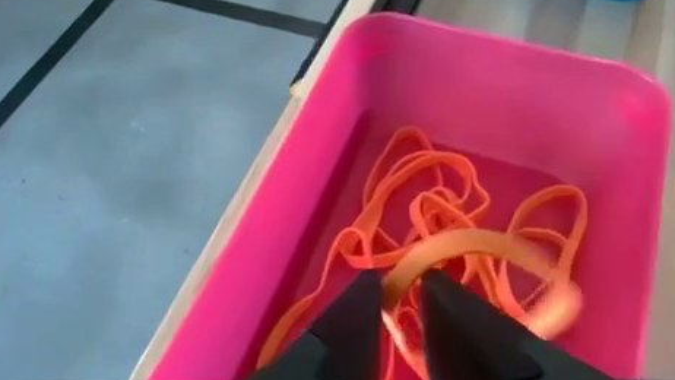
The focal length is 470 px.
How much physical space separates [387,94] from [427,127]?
2.7 cm

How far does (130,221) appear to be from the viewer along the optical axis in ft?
4.084

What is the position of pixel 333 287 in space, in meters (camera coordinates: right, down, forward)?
(-0.001, 0.042, 0.204)

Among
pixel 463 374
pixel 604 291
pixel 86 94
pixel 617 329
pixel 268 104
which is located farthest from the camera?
pixel 86 94

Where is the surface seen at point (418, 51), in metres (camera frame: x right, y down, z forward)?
(0.035, -0.059, 0.203)

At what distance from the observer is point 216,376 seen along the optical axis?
0.167 metres

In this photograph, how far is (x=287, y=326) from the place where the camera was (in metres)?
0.197

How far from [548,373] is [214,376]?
5.25 inches

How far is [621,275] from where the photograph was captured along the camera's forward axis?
0.503ft

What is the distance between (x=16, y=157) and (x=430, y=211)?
1522 mm

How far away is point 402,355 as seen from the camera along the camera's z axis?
0.620ft

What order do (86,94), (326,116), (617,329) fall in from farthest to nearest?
(86,94) > (326,116) > (617,329)

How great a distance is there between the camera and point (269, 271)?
0.614ft

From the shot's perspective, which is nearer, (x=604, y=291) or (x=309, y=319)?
(x=604, y=291)

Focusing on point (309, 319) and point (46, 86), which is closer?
point (309, 319)

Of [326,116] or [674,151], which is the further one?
[674,151]

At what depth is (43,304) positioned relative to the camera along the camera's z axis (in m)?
1.155

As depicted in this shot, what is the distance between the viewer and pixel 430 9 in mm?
294

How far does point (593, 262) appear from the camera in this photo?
18.2 centimetres

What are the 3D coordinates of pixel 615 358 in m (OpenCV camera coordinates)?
(0.084, 0.051, 0.136)

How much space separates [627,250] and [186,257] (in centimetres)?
113.5

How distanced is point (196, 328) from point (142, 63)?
1559mm

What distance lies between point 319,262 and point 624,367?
0.124 meters
